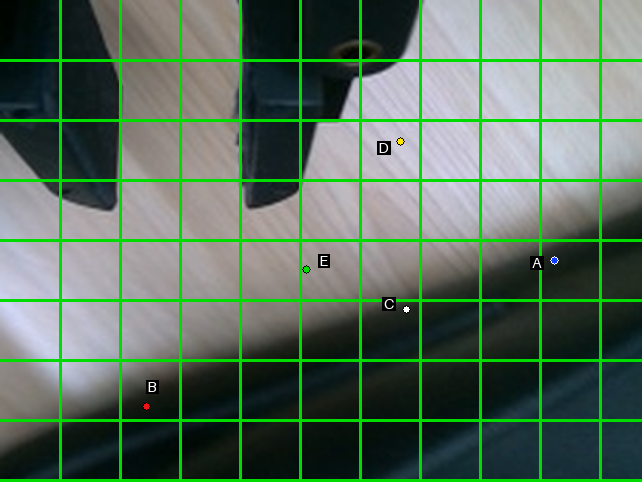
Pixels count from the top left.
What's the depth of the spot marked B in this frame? Along the camera's viewing axis, the spot marked B is 15.1 cm out.
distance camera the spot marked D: In camera coordinates, the spot marked D has a depth of 15.0 cm.
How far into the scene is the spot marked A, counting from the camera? Measured from the camera, the spot marked A is 15.8 cm away.
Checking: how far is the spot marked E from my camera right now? The spot marked E lies at roughly 15.1 cm from the camera.
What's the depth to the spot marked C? The distance between the camera and the spot marked C comes out to 15.5 cm.
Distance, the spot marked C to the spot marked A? From the spot marked C to the spot marked A it is 3.7 cm.
